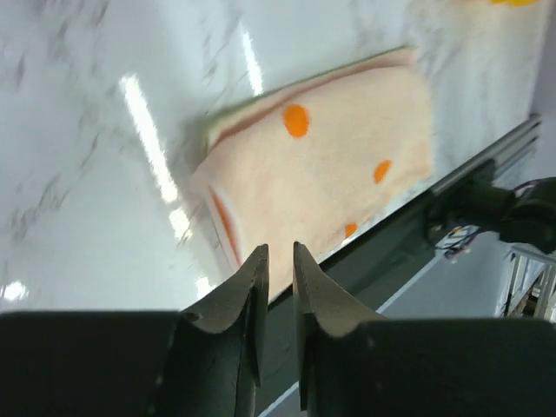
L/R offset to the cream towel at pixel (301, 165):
right by 0.017 metres
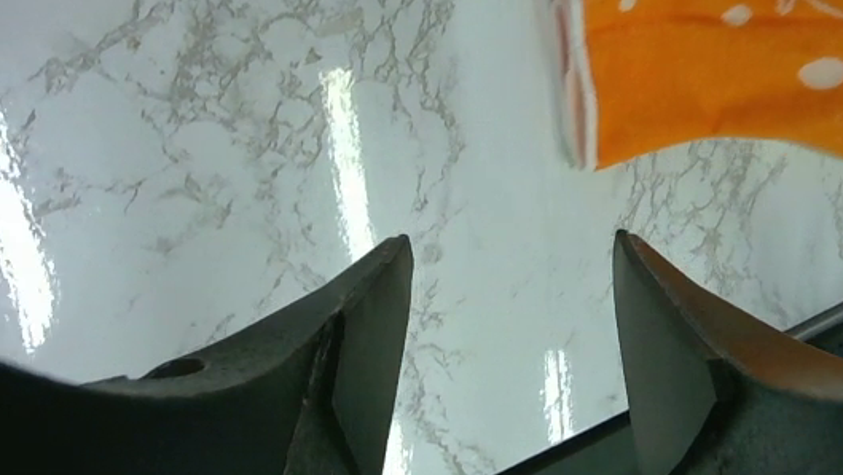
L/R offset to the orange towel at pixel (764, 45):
right by 0.150 metres
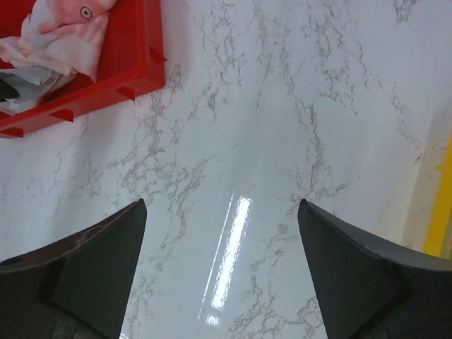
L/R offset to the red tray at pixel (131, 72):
left by 0.127 metres
